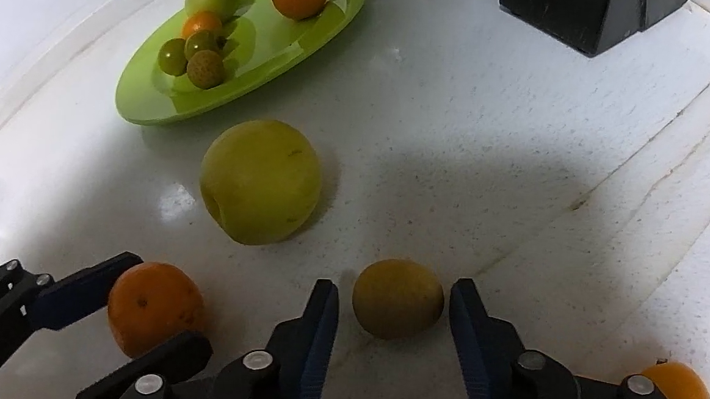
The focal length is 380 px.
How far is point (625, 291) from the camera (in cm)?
11.7
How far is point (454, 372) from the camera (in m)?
0.114
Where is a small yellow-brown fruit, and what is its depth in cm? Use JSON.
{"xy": [398, 298], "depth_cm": 11.0}
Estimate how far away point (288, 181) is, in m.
0.131
